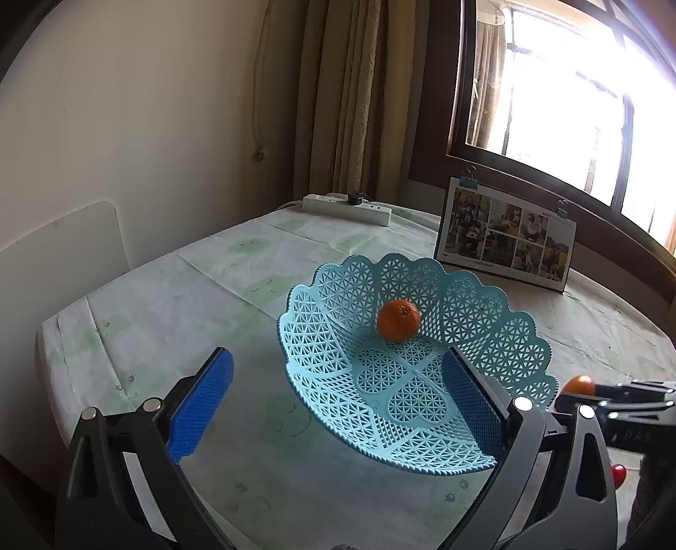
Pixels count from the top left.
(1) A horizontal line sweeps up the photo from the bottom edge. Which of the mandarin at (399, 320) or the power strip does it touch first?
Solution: The mandarin
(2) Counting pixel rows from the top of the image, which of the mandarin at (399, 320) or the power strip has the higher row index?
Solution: The mandarin
